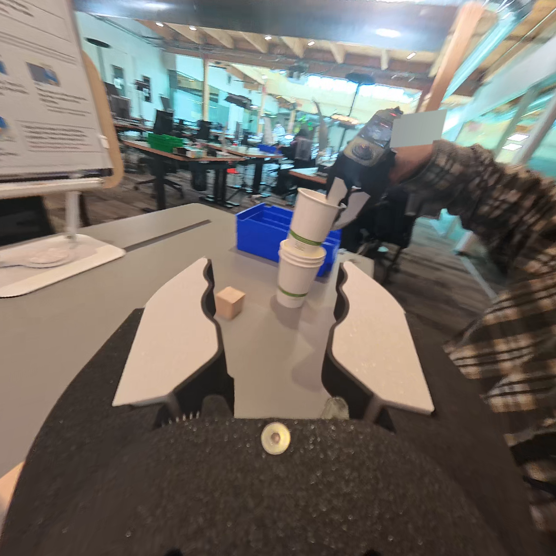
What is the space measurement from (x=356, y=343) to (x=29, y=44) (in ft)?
2.01

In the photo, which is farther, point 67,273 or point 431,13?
point 431,13

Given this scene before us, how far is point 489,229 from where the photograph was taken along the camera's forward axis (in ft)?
1.29

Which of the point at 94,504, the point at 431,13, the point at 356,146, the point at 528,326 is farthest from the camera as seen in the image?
the point at 431,13

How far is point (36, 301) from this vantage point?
1.251ft

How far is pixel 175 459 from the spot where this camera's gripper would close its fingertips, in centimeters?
11.0

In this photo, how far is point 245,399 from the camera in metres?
0.31

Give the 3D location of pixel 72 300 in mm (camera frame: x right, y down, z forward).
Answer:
(-351, 38, 399)

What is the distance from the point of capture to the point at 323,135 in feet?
7.37

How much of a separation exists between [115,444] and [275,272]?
1.869 ft

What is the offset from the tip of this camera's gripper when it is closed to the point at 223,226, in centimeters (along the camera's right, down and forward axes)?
(-19.4, -17.5, 69.0)

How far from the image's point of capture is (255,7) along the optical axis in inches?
139.50

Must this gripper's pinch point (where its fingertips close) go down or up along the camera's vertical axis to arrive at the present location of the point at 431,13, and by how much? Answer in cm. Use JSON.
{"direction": "up", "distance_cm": 332.0}

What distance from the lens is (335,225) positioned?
16.20 inches

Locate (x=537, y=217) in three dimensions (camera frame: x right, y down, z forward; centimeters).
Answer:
(38.9, -9.0, 34.9)

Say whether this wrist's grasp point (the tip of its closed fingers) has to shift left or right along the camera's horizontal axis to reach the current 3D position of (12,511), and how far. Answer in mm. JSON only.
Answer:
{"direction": "left", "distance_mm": 47}

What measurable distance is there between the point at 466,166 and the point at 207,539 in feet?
1.55

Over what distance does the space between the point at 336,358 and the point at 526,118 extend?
226.41 inches

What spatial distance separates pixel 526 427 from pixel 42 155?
30.64 inches

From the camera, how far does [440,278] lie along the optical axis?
9.173 feet

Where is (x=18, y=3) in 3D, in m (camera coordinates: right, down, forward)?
(-0.371, -0.393, 0.334)

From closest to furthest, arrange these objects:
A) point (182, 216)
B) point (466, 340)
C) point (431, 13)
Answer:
1. point (466, 340)
2. point (182, 216)
3. point (431, 13)

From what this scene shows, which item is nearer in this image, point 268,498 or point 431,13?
point 268,498

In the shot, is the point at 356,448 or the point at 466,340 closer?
the point at 356,448

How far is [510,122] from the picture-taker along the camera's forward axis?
3.68 meters

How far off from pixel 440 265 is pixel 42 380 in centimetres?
383.6

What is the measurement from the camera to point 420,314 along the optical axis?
6.600ft
